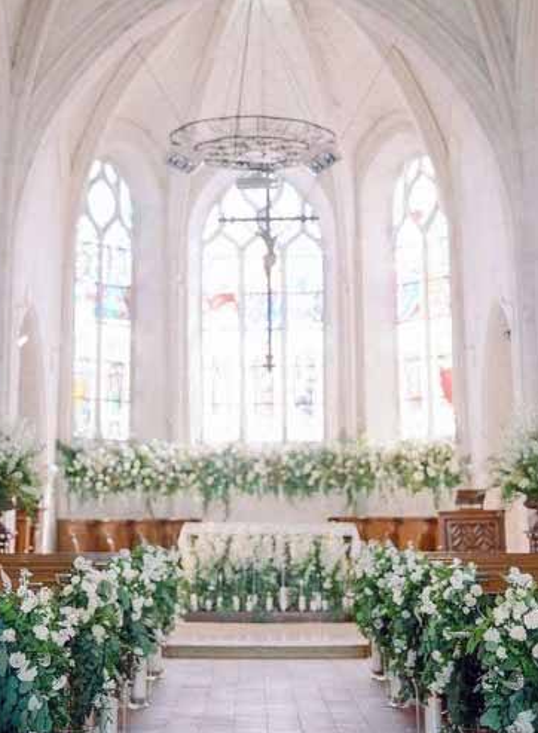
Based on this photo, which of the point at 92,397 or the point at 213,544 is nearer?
the point at 213,544

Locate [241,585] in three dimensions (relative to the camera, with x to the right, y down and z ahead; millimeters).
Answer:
(-333, 2643, 13385)

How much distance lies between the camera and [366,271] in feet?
65.9

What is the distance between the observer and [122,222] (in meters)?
20.3

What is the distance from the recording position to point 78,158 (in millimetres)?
18513

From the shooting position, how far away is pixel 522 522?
51.3 ft

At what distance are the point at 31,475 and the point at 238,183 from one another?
6.57m

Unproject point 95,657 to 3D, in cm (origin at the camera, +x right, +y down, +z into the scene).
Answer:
(-94, 157, 597)

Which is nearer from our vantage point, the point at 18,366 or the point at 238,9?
the point at 18,366

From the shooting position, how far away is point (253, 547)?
1344 cm

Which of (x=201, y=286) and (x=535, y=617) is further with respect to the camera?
(x=201, y=286)

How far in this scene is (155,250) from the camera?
20.3 m

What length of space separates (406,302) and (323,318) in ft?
5.32

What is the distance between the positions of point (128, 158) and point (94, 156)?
1859 millimetres

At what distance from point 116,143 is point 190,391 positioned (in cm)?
472

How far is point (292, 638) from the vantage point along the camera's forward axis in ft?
39.8

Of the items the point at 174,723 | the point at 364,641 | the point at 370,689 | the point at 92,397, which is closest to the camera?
the point at 174,723

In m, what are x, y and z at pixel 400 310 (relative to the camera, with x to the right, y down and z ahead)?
(2.37, -1.02, 19.99)

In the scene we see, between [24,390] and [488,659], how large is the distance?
13123 mm

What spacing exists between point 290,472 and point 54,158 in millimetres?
6284

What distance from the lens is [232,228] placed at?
69.4 ft

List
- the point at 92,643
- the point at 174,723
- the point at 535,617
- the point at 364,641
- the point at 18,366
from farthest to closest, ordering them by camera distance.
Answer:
1. the point at 18,366
2. the point at 364,641
3. the point at 174,723
4. the point at 92,643
5. the point at 535,617

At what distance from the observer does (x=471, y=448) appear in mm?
17663
